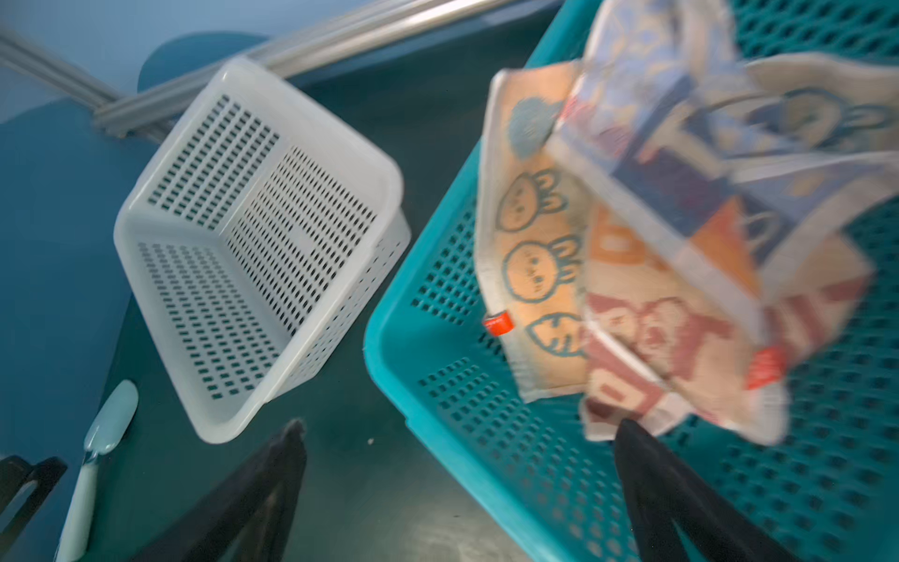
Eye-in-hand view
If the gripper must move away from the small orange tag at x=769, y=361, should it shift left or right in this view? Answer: left
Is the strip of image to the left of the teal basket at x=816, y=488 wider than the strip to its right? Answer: yes
